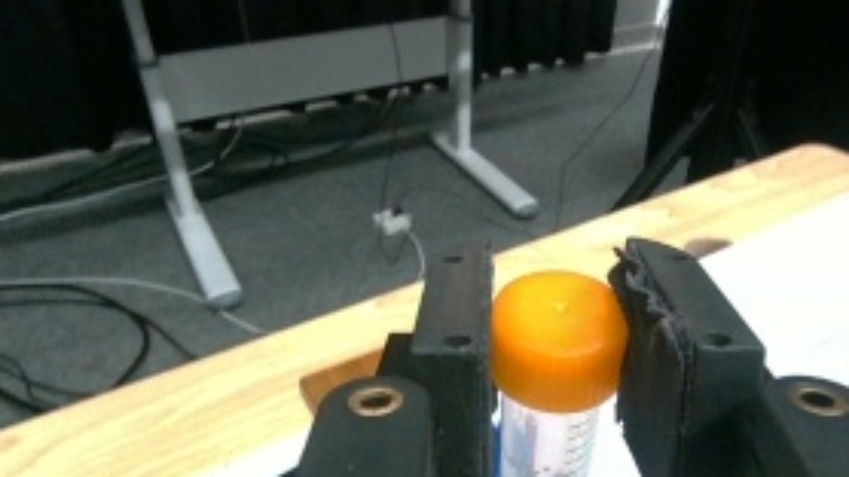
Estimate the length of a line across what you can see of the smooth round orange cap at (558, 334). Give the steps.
Physical size ≈ 1.9 cm
Edges: (558, 273), (558, 411)
Size in the image = 411 − 273 = 138 px
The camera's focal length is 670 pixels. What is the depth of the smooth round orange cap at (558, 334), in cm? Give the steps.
Distance = focal length × physical size ÷ size in the image = 670 × 1.9 ÷ 138 = 9.2 cm
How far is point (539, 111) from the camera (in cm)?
221.5
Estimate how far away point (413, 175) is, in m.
1.84
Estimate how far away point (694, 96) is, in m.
1.50
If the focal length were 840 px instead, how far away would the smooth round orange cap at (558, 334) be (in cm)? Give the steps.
Distance = focal length × physical size ÷ size in the image = 840 × 1.9 ÷ 138 = 11.6 cm
